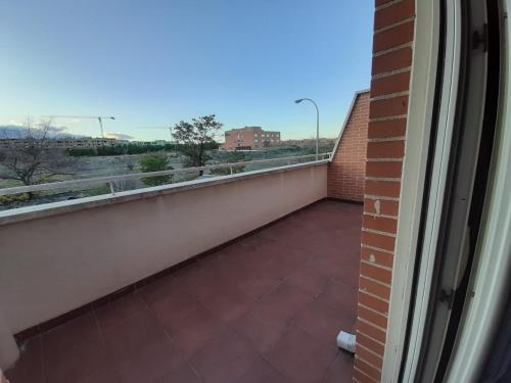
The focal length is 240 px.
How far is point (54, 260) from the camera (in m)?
1.90
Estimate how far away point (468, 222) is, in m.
1.05
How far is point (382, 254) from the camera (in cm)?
126.5
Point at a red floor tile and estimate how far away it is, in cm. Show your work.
Pixel: (133, 336)
Edges: (107, 347), (158, 324)
Size in pixels = sqrt((158 - 107)^2 + (347 - 324)^2) = 56 px
Real size: about 43.0 cm
Distance = focal length * real size / size in pixels = 240 * 43.0 / 56 = 184.3 cm
